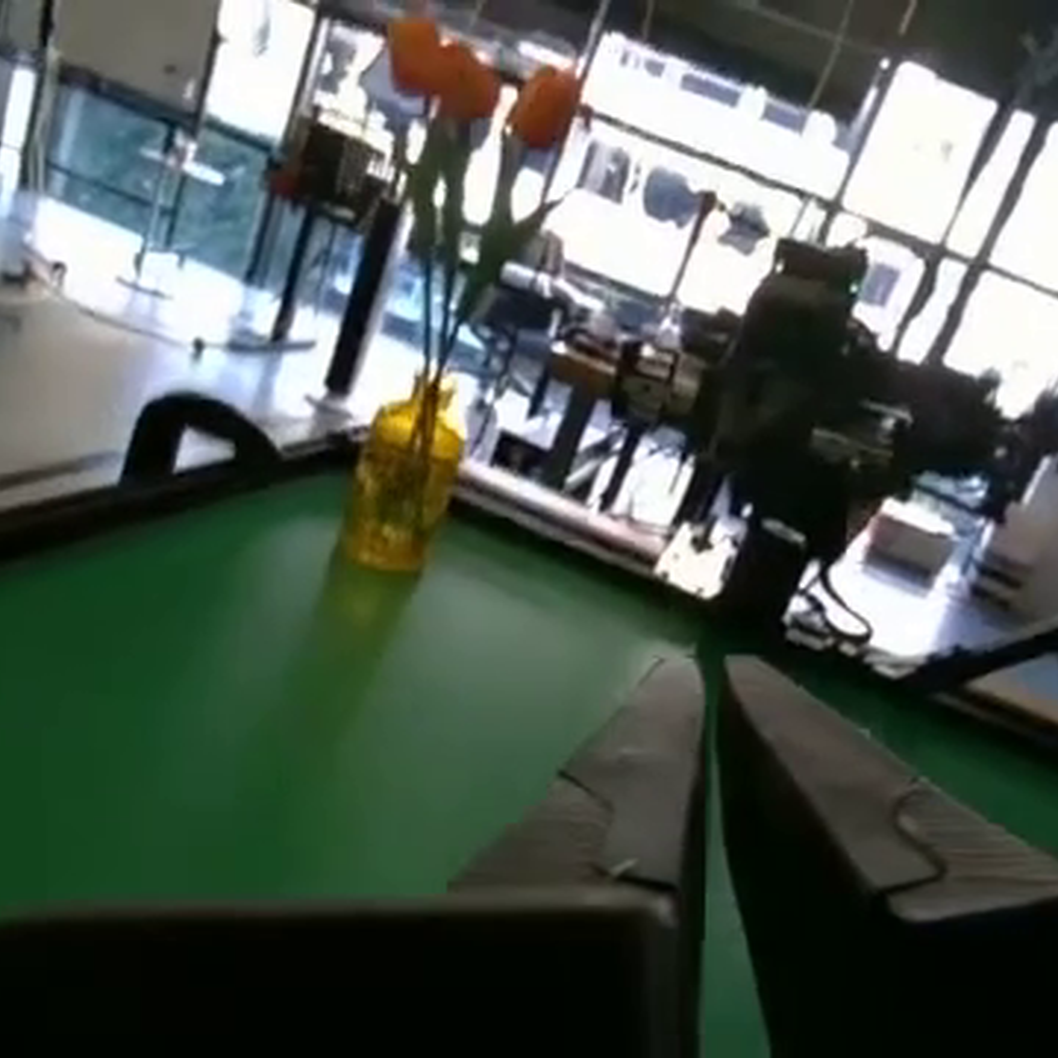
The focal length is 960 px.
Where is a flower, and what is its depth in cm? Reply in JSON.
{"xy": [548, 98], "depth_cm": 50.1}
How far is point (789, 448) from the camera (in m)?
0.569
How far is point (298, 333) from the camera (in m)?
4.597
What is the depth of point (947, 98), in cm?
440.6
